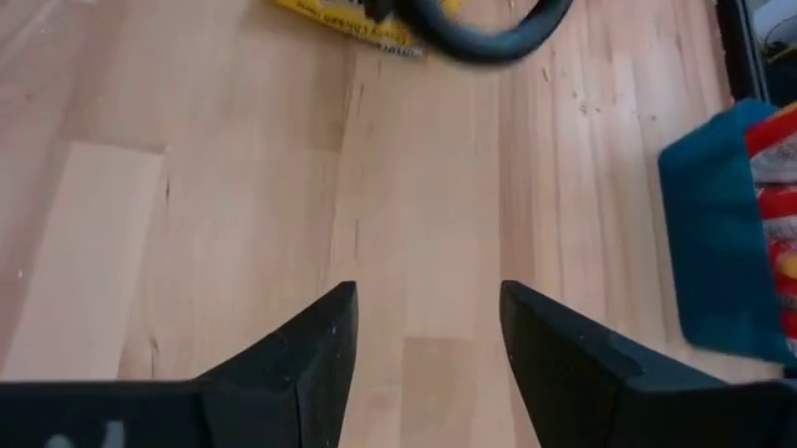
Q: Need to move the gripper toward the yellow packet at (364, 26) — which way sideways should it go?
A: left
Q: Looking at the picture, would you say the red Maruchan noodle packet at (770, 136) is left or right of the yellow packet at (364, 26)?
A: right
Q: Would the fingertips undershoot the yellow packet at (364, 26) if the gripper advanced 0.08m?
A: yes
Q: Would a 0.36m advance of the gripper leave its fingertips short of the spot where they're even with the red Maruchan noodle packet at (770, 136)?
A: no
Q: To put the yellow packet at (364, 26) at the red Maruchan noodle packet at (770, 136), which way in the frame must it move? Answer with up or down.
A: down
